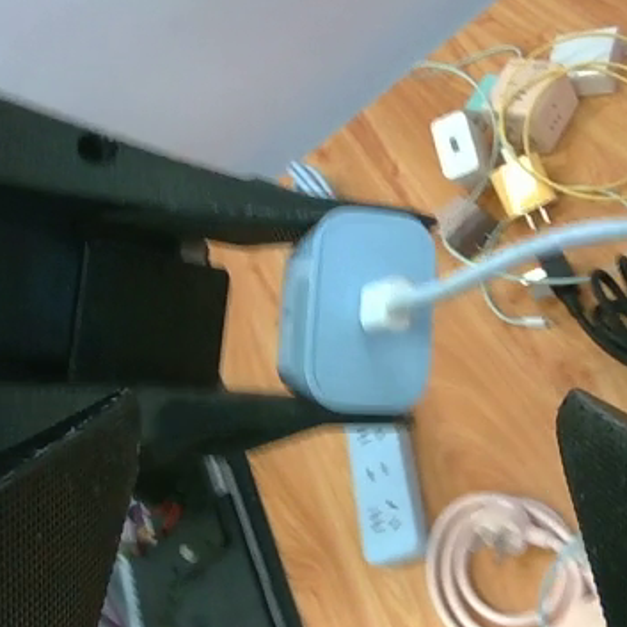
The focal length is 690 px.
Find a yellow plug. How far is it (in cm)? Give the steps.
Pixel: (524, 196)
Edges: (508, 157), (535, 211)
Size in pixels = √((535 − 508)² + (211 − 157)²) = 60 px
Actual size ≈ 5.0 cm
Depth = focal length × actual size ÷ size in pixels = 690 × 5.0 ÷ 60 = 57.5 cm
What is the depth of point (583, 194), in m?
0.558
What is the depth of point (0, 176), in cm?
15.4
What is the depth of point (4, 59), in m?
0.639
